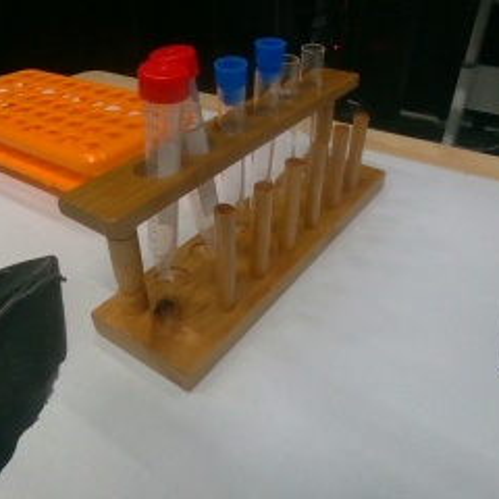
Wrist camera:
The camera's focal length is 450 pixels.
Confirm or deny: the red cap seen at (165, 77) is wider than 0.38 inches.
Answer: Yes.
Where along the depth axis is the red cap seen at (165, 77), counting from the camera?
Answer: It's about 7.4 inches away.
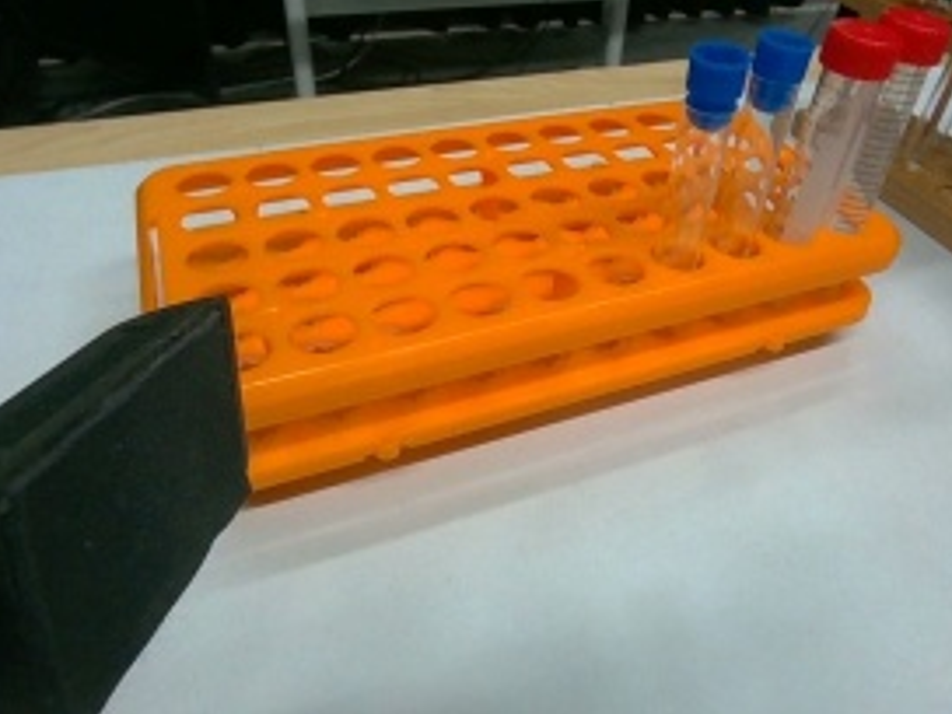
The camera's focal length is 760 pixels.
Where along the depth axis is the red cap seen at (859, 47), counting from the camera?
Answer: It's about 8.2 inches away.
